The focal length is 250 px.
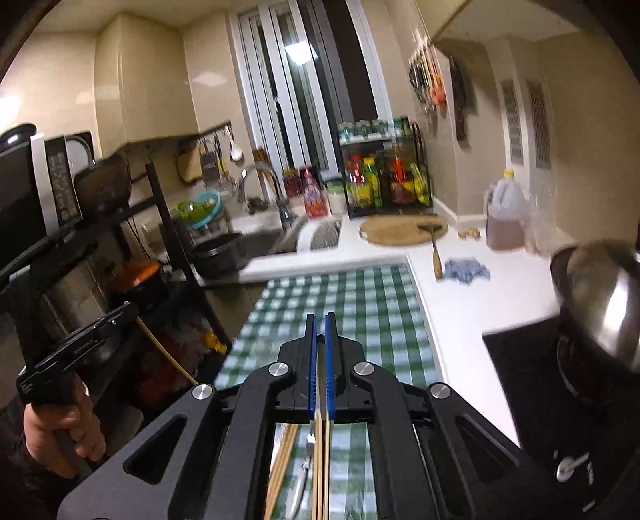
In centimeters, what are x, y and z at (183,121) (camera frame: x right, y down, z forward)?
(-75.0, -77.3, 103.3)

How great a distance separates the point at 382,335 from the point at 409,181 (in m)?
0.77

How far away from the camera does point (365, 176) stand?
3.519 ft

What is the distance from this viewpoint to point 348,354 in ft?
0.30

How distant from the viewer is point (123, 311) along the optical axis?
19.8 cm

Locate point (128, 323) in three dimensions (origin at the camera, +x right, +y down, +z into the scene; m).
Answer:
(-0.208, 0.066, 0.200)

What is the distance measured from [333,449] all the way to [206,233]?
1.24m

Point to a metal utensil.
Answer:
(300,484)

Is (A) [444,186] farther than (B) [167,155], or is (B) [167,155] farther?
(B) [167,155]

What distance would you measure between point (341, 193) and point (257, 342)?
855 millimetres

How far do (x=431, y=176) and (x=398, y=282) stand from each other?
60.9 cm

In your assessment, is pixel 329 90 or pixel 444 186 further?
pixel 329 90

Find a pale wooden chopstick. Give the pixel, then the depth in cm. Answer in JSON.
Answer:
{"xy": [319, 451], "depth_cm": 30.7}

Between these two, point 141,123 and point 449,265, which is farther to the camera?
point 141,123

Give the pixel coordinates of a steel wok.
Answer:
(600, 288)

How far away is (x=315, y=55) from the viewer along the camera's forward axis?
0.99m

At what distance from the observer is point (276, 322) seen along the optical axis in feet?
2.16

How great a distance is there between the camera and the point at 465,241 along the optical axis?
723 millimetres

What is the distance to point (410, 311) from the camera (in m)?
0.58

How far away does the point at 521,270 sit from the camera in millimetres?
512
